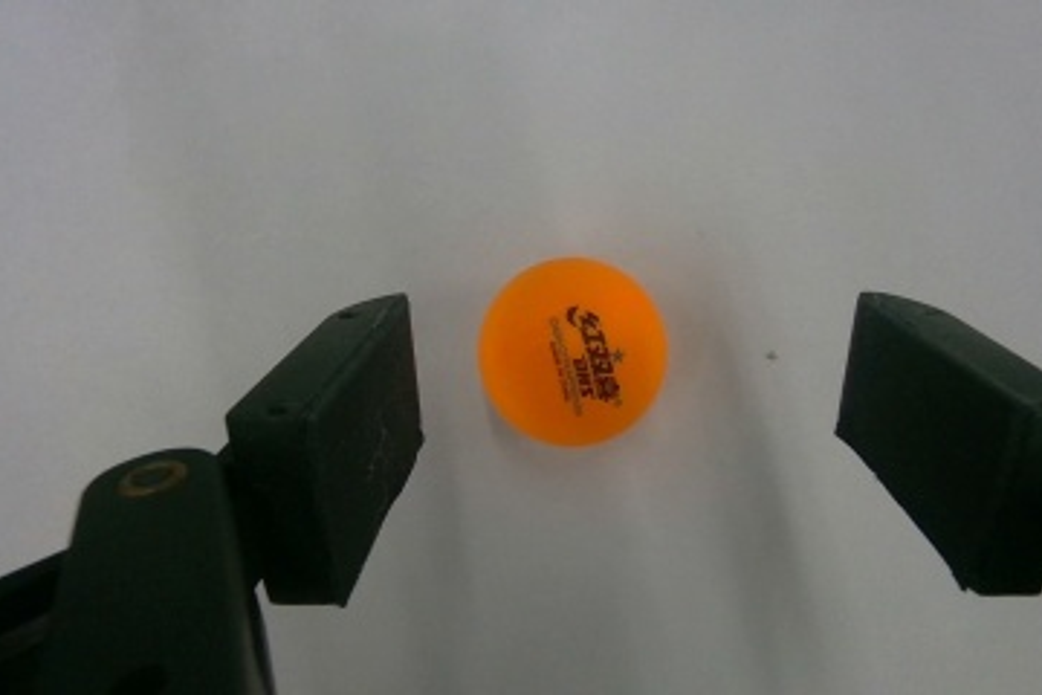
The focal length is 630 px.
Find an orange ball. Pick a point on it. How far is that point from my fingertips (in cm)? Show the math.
Where the fingertips would meet: at (636, 383), depth: about 11.2 cm
Orange ball: at (571, 348), depth: about 11.7 cm
Forward = object depth - fingertip depth = 11.7 - 11.2 = 0.5 cm
Right of the fingertips: about -1.2 cm
Down from the fingertips: about -0.6 cm
Distance = sqrt(forward^2 + right^2 + down^2) = sqrt(0.5^2 + (-1.2)^2 + (-0.6)^2) = 1.4 cm
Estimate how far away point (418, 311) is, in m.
0.159
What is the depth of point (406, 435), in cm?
9.8
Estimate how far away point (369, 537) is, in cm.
8.3
